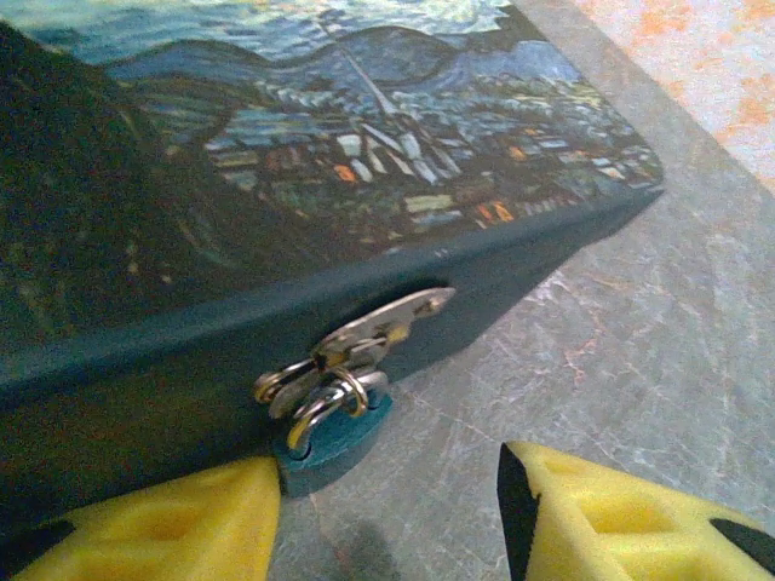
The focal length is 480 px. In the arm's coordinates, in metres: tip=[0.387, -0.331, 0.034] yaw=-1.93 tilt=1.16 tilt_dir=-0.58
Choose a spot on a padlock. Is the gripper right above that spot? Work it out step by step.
Padlock: pixel (339, 446)
Spot straight below the gripper: (344, 496)
Gap right in the picture ≈ -0.009 m
Gap up in the picture ≈ 0.004 m
Picture right, in the arm's axes = (cos(yaw), sin(yaw)) = (cos(-1.93), sin(-1.93)) = (-0.352, -0.936)
Picture up, in the arm's axes = (-sin(yaw), cos(yaw)) = (0.936, -0.352)
Move = gap right * picture right + gap up * picture up = -0.009 * (-0.352, -0.936) + 0.004 * (0.936, -0.352) = (0.007, 0.007) m
New position = tip + move = (0.387, -0.331) + (0.007, 0.007) = (0.394, -0.324) m
Distance to move = sqrt(0.007^2 + 0.007^2) = 0.010 m
Lined up (within 0.02 m)? 0.010 < 0.02, so yes
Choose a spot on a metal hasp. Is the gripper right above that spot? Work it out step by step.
Metal hasp: pixel (382, 324)
Spot straight below the gripper: (344, 496)
Gap right in the picture ≈ -0.016 m, ignoring height (the point only appears right of the landing spot because of the viewpoint)
Gap up in the picture ≈ 0.011 m
Picture right, in the arm's axes = (cos(yaw), sin(yaw)) = (cos(-1.93), sin(-1.93)) = (-0.352, -0.936)
Picture up, in the arm's axes = (-sin(yaw), cos(yaw)) = (0.936, -0.352)
Move = gap right * picture right + gap up * picture up = -0.016 * (-0.352, -0.936) + 0.011 * (0.936, -0.352) = (0.016, 0.011) m
New position = tip + move = (0.387, -0.331) + (0.016, 0.011) = (0.403, -0.320) m
Distance to move = sqrt(0.016^2 + 0.011^2) = 0.019 m
Lined up (within 0.02 m)? 0.019 < 0.02, so yes
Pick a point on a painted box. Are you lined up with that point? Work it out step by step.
Painted box: pixel (363, 170)
Spot straight below the gripper: (344, 496)
Gap right in the picture ≈ -0.024 m, ignoring height (the point only appears right of the landing spot because of the viewpoint)
Gap up in the picture ≈ 0.029 m
Picture right, in the arm's axes = (cos(yaw), sin(yaw)) = (cos(-1.93), sin(-1.93)) = (-0.352, -0.936)
Picture up, in the arm's axes = (-sin(yaw), cos(yaw)) = (0.936, -0.352)
Move = gap right * picture right + gap up * picture up = -0.024 * (-0.352, -0.936) + 0.029 * (0.936, -0.352) = (0.036, 0.012) m
New position = tip + move = (0.387, -0.331) + (0.036, 0.012) = (0.423, -0.319) m
Distance to move = sqrt(0.036^2 + 0.012^2) = 0.038 m
Lined up (within 0.02 m)? 0.038 >= 0.02, so no
